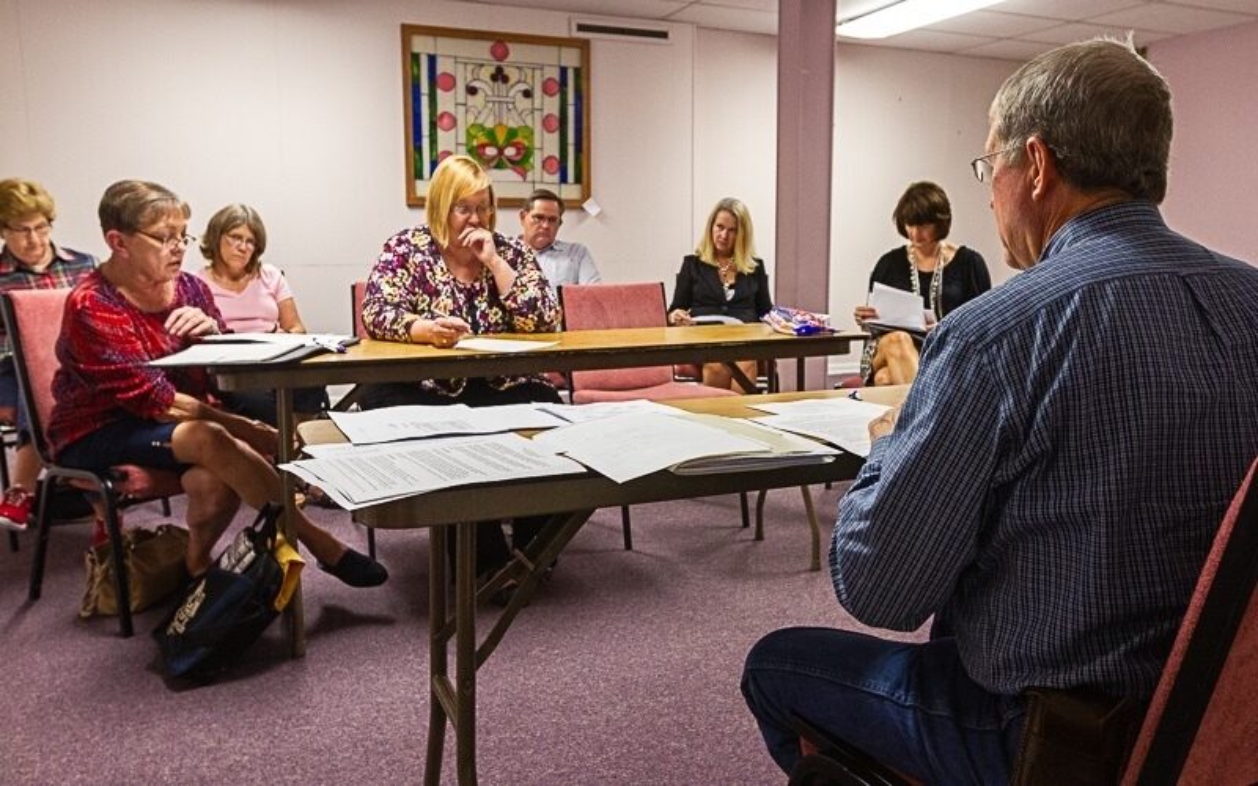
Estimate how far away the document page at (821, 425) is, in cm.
144.2
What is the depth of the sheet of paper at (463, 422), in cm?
140.6
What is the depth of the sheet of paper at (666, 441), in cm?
122.4
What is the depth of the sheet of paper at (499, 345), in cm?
250.2
